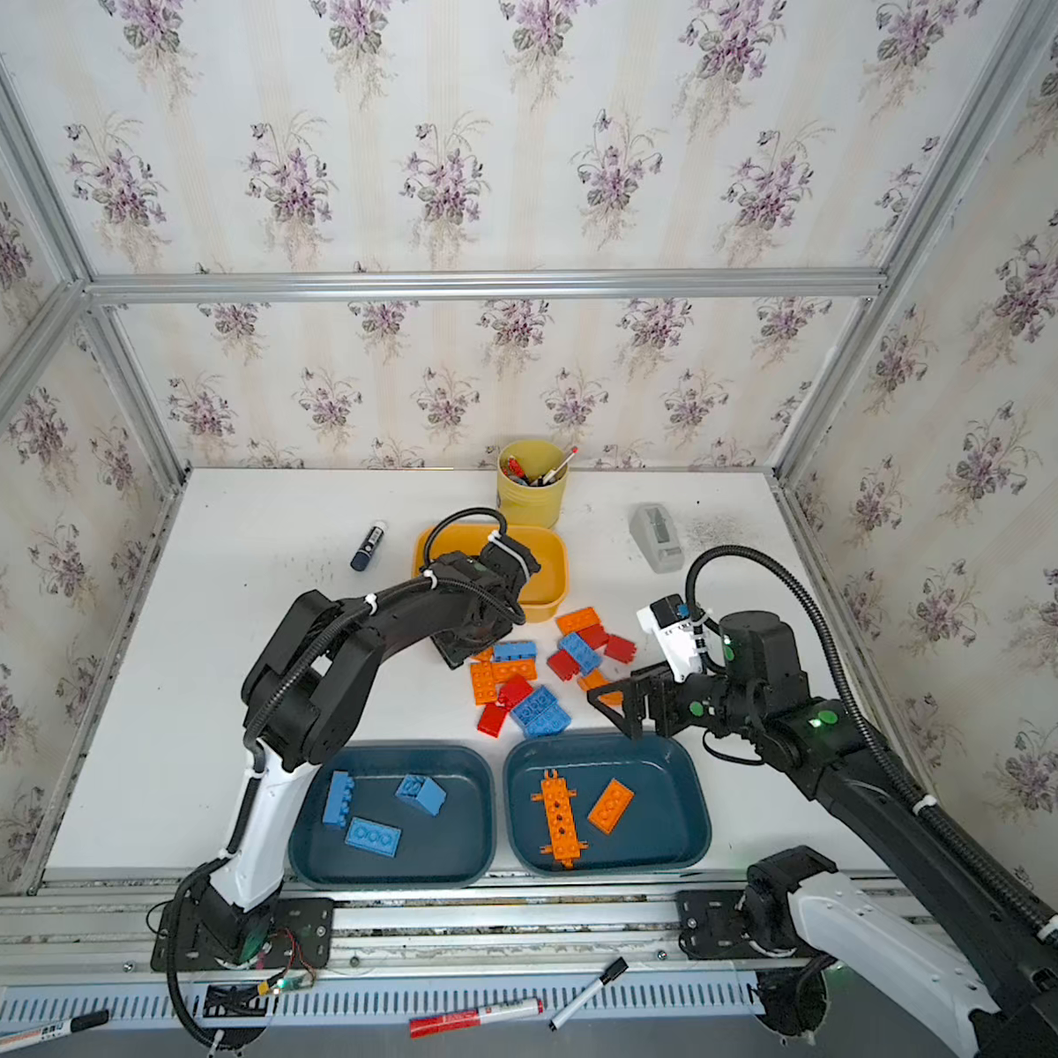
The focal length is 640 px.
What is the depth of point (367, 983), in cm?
71.5
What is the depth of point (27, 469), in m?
0.87
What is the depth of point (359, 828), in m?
0.81
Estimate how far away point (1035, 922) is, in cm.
42.6
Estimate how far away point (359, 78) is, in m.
0.80
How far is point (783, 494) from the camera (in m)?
1.27
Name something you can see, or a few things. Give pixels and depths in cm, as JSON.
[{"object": "blue lego brick", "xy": [377, 837], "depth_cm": 80.4}, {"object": "blue sloped lego brick", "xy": [425, 792], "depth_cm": 81.4}, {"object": "blue lego brick flat", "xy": [336, 815], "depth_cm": 79.8}, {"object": "grey stapler", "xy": [652, 525], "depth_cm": 112.5}, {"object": "red lego brick small", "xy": [491, 718], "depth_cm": 91.4}, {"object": "yellow pen cup", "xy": [532, 473], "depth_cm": 109.7}]
